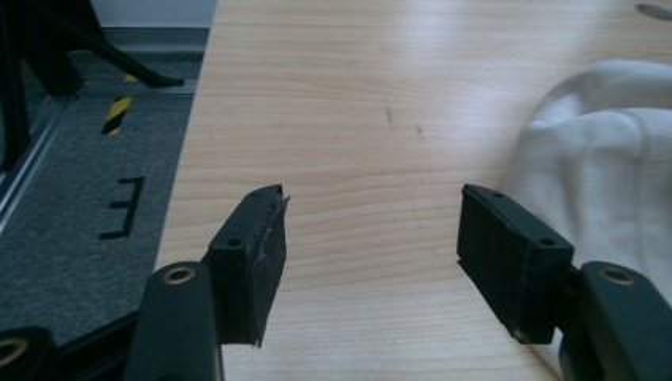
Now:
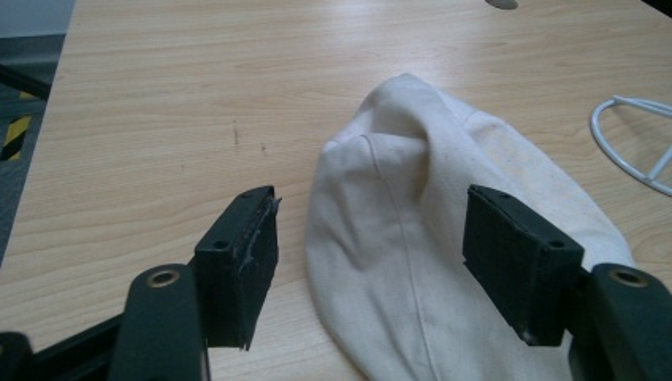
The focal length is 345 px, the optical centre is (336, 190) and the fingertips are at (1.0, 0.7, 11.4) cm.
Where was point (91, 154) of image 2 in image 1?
[245, 114]
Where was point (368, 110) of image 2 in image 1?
[570, 94]
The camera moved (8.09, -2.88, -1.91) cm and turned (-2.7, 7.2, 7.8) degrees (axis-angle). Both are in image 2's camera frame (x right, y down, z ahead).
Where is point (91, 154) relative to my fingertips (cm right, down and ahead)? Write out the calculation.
Same point in image 1: (245, 114)
Lens distortion: small
Corrected for the turn = (245, 114) rotated by (2.7, -7.2, -7.8) degrees = (184, 110)
Parallax in x = 184 - 91 = 93 px
Pixels from centre = 184 - 336 = -152 px
Depth = (focal length · move right - pixels from centre · move ahead) / parallax = (345 · 8.09 - (-152) · (-1.91)) / 93 = (2791.05 - 290.32) / 93 = 2500.73 / 93 = 26.9 cm
Right of the camera ≈ -19.3 cm
Down from the camera ≈ -2.8 cm
From the fingertips = (right, down, depth) - fingertips = (-19.3, -2.8, 26.9) - (1.0, 0.7, 11.4) = (-20.3, -3.5, 15.5) cm
Would closing now pinch that exact spot? no
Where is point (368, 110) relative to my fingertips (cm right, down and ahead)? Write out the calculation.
Same point in image 1: (570, 94)
Lens distortion: small
Corrected for the turn = (570, 94) rotated by (2.7, -7.2, -7.8) degrees = (500, 57)
Parallax in x = 500 - 368 = 132 px
Pixels from centre = 500 - 336 = 164 px
Depth = (focal length · move right - pixels from centre · move ahead) / parallax = (345 · 8.09 - 164 · (-1.91)) / 132 = (2791.05 - (-313.24)) / 132 = 3104.29 / 132 = 23.5 cm
Right of the camera = (x - centre x) · depth / focal length = (368 - 336) · 23.5 / 345 = 2.2 cm
Down from the camera = (y - centre y) · depth / focal length = (110 - 190) · 23.5 / 345 = -5.4 cm
From the fingertips = (right, down, depth) - fingertips = (2.2, -5.4, 23.5) - (1.0, 0.7, 11.4) = (1.2, -6.1, 12.1) cm
Would closing now pinch that exact spot? no
